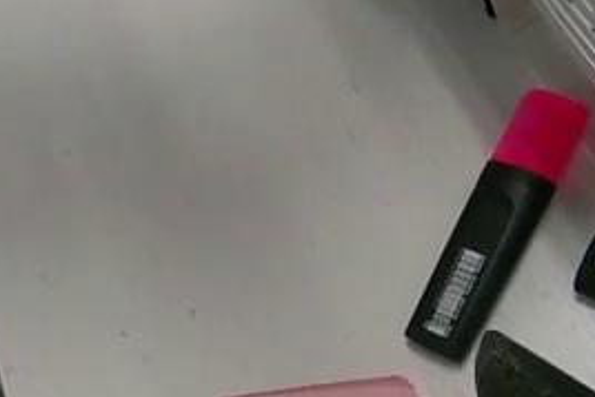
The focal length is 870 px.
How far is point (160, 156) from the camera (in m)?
0.413
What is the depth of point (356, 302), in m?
0.340
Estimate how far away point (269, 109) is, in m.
0.395
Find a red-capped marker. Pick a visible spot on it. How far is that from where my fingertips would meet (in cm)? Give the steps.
Where the fingertips would meet: at (230, 351), depth ≈ 14.9 cm
Red-capped marker: at (516, 187), depth ≈ 31.2 cm
Ahead = object depth - fingertip depth = 31.2 - 14.9 = 16.3 cm
Right of the fingertips ≈ 9.6 cm
Down from the fingertips ≈ -4.1 cm
Straight-line distance = √(ahead² + right² + down²) = √(16.3² + 9.6² + (-4.1)²) = 19.4 cm
